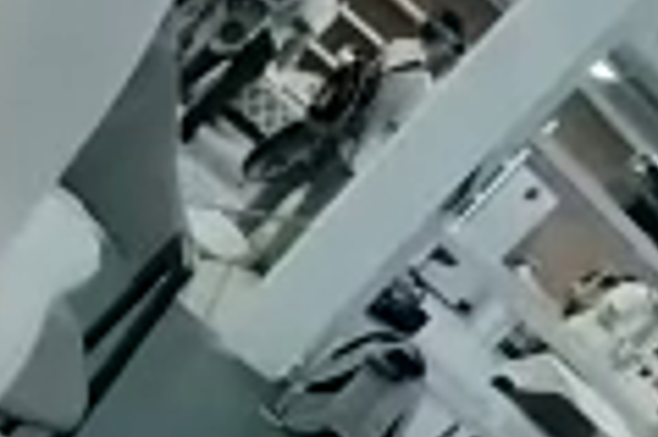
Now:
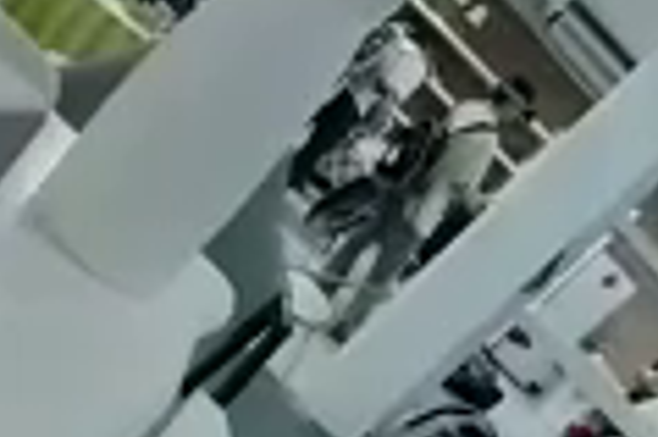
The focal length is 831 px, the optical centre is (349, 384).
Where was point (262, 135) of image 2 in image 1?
[104, 63]
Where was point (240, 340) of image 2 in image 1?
[141, 284]
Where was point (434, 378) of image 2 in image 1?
[358, 305]
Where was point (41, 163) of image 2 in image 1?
out of view
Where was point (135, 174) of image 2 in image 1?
out of view
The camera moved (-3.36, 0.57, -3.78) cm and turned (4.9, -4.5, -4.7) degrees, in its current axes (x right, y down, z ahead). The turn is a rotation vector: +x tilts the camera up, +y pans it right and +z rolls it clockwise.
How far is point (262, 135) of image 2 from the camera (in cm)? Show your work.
Same point in image 1: (104, 63)
Lens distortion: too large to triangulate
Depth by eye ≈ 42.1 cm
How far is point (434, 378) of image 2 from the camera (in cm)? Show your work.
Same point in image 1: (358, 305)
Lens distortion: small
Corrected for the turn = (358, 305) rotated by (-4.9, 4.5, 4.7) degrees = (427, 380)
Shift in x = 427 - 434 = -7 px, too small to triangulate
Depth by eye ≈ 264.5 cm
